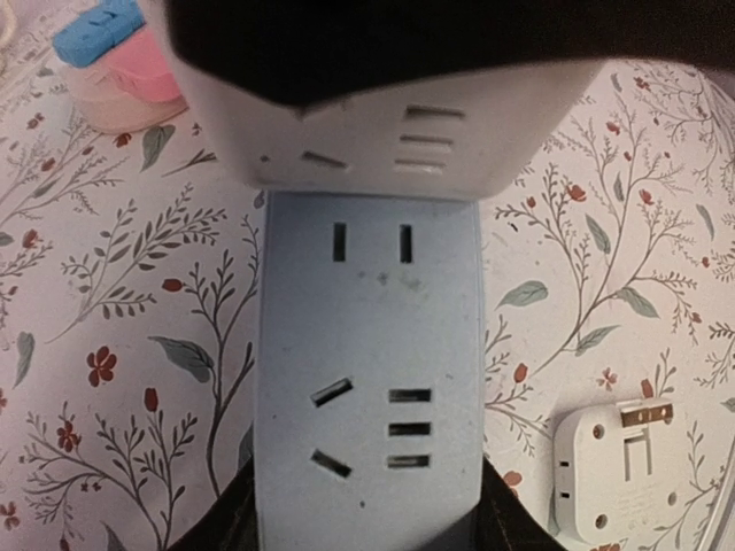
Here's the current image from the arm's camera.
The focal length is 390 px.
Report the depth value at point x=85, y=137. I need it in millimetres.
Around 190 mm
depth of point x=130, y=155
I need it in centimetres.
Around 18.4 cm
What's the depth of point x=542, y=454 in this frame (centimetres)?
Around 13.3 cm
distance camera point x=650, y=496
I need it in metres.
Around 0.109 m
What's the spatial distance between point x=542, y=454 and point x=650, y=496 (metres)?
Around 0.053 m
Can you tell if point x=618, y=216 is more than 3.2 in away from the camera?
Yes
